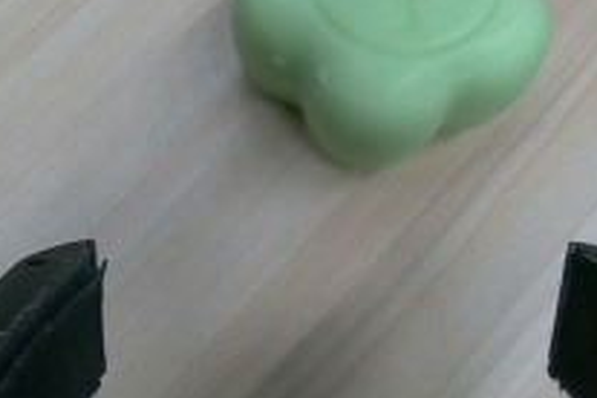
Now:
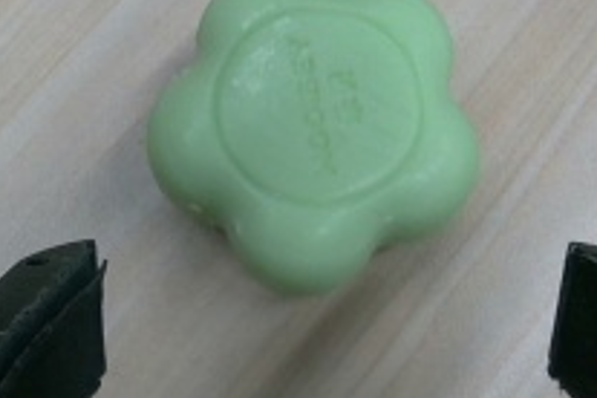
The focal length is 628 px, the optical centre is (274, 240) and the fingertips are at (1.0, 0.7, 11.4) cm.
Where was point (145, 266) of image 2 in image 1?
[212, 143]
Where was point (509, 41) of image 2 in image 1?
out of view
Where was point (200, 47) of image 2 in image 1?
out of view
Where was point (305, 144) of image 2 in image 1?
[391, 0]
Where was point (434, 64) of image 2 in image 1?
out of view
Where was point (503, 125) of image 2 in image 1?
[561, 34]
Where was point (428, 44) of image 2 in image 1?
out of view
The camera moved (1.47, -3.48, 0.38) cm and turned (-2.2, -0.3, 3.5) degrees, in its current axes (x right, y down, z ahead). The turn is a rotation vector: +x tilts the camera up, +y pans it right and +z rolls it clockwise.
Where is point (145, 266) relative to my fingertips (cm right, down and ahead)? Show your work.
In image 1: (212, 143)
Lens distortion: small
Without the rotation = (212, 143) rotated by (2.2, 0.3, -3.5) degrees = (208, 122)
Disparity in y = 122 − 266 = -144 px
Pixels from centre = 122 − 240 = -118 px
Depth = (focal length × move down − pixels from centre × move ahead) ÷ disparity = (628 × (-3.48) − (-118) × 0.38) ÷ (-144) = (-2185.44 − (-44.84)) ÷ (-144) = -2140.6 ÷ (-144) = 14.9 cm
Right of the camera = (x − centre x) × depth ÷ focal length = (145 − 274) × 14.9 ÷ 628 = -3.1 cm
Down from the camera = (y − centre y) × depth ÷ focal length = (266 − 240) × 14.9 ÷ 628 = 0.6 cm
From the fingertips = (right, down, depth) − fingertips = (-3.1, 0.6, 14.9) − (1.0, 0.7, 11.4) = (-4.1, -0.1, 3.5) cm
Would the fingertips close on that exact spot? no
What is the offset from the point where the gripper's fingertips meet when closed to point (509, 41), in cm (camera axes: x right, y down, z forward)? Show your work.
In image 1: out of view, so can't triangulate
Estimated depth ≈ 15.6 cm
Right of the camera = (x − centre x) × depth ÷ focal length = (509 − 274) × 15.6 ÷ 628 = 5.8 cm
Down from the camera = (y − centre y) × depth ÷ focal length = (41 − 240) × 15.6 ÷ 628 = -4.9 cm
From the fingertips = (right, down, depth) − fingertips = (5.8, -4.9, 15.6) − (1.0, 0.7, 11.4) = (4.8, -5.6, 4.2) cm
Would the fingertips close on that exact spot? no
